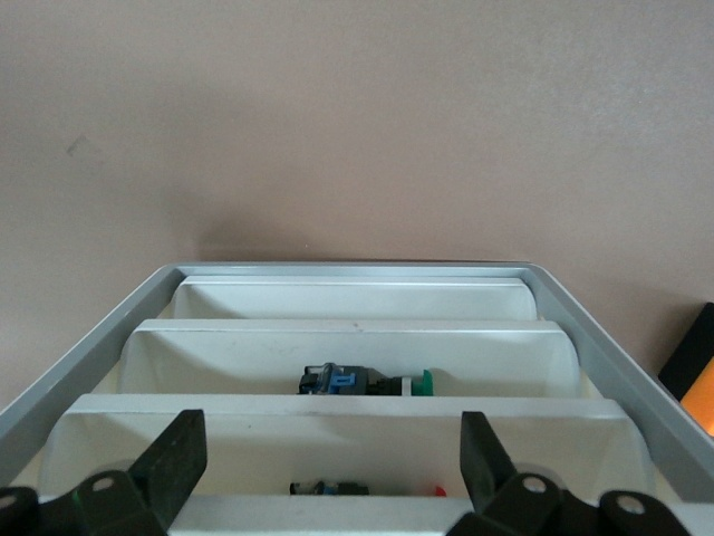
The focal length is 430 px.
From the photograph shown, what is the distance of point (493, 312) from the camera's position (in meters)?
0.31

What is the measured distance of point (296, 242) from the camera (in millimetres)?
327

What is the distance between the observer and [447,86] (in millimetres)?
277

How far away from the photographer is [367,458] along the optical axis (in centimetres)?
20.0

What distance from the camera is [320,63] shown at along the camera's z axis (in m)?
0.28

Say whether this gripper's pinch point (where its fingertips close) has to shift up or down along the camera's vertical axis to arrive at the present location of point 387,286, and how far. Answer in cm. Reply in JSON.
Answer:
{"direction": "up", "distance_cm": 5.3}

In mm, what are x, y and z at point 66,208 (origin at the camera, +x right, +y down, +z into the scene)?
(-223, -49, 325)

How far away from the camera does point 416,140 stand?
0.29m

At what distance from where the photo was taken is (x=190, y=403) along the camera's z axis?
0.627 feet

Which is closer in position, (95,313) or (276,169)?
(276,169)

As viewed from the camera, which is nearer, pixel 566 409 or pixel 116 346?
pixel 566 409

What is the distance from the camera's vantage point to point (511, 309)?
0.31 meters

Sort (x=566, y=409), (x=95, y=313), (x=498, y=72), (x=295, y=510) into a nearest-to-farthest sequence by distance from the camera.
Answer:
(x=295, y=510), (x=566, y=409), (x=498, y=72), (x=95, y=313)

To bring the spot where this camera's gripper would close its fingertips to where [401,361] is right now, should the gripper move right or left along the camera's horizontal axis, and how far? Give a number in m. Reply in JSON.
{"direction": "right", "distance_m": 0.034}

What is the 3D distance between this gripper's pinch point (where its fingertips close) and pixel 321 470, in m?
0.05

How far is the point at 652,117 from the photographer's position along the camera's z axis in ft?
0.91

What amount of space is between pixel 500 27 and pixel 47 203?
1.127 ft

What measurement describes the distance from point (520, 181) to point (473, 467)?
0.22 m

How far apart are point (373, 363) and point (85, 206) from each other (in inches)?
9.79

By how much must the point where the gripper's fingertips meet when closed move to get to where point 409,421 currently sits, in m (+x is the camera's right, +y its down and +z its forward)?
(0.032, 0.002, 0.023)

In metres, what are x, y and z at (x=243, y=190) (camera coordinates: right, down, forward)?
(-0.084, -0.060, 0.312)

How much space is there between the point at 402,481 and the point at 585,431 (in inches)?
3.40

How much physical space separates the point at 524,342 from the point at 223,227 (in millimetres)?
224

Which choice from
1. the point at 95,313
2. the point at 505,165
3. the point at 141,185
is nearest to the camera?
the point at 505,165

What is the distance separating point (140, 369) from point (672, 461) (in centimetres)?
26.2

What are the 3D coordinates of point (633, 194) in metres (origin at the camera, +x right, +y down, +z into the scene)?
(0.189, -0.054, 0.298)

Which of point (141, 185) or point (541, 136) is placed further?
point (141, 185)
